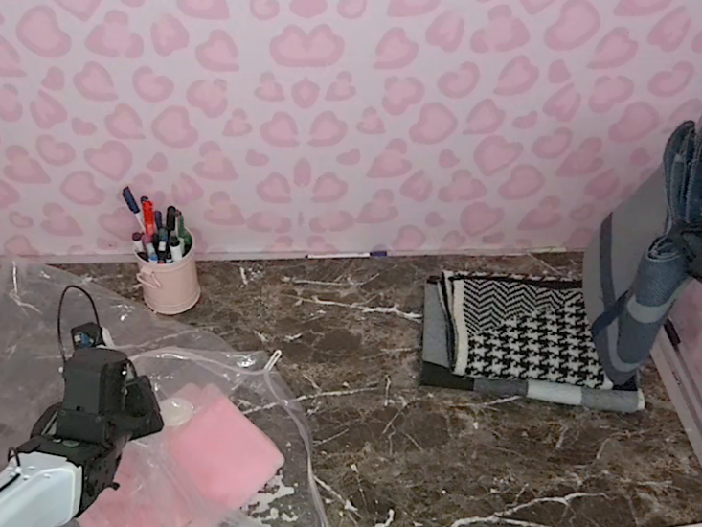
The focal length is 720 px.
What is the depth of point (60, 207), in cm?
119.5
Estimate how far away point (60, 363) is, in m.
0.72
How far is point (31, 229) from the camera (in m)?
1.23
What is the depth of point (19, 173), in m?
1.14
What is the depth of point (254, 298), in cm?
118.0
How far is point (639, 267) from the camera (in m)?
0.75
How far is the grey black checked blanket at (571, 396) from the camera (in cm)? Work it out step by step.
Edge pixels: (497, 393), (645, 400)
Physical size ≈ 20.2 cm
Size in the image = √((645 − 497)² + (400 − 393)²) = 148 px
Distance from the camera = focal length × physical size ÷ size in the image = 720 × 20.2 ÷ 148 = 98.3 cm
